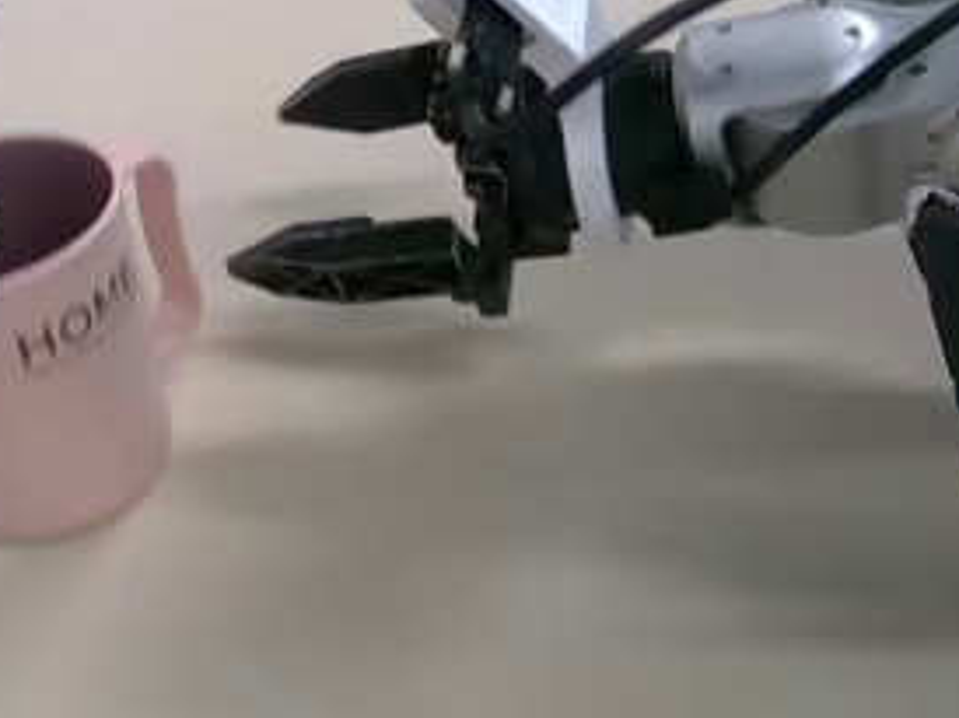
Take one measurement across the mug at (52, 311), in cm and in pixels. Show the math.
Real span ≈ 12.0 cm
Edges: (3, 140), (112, 517)
Span in the image = √((112 − 3)² + (517 − 140)²) = 392 px
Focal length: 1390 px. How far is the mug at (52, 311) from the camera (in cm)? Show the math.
Distance from the camera = focal length × real span ÷ span in the image = 1390 × 12.0 ÷ 392 = 42.6 cm
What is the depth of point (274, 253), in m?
0.468
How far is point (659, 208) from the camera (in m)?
0.405
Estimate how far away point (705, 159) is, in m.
0.396
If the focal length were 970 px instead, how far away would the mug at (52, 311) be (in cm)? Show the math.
Distance from the camera = focal length × real span ÷ span in the image = 970 × 12.0 ÷ 392 = 29.7 cm
